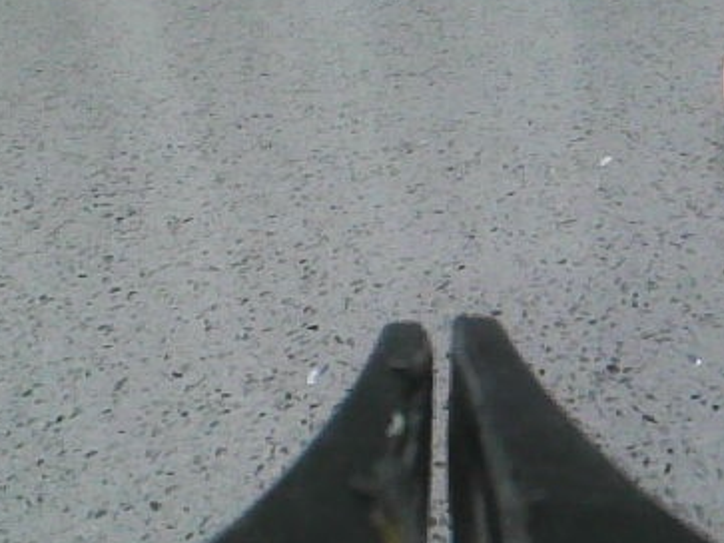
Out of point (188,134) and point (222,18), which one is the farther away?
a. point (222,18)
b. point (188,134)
a
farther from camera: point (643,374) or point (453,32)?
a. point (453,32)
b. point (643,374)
a
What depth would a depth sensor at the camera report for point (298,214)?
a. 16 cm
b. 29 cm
b
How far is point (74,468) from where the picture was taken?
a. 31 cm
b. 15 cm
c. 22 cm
c
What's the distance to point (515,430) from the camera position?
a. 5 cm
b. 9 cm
b
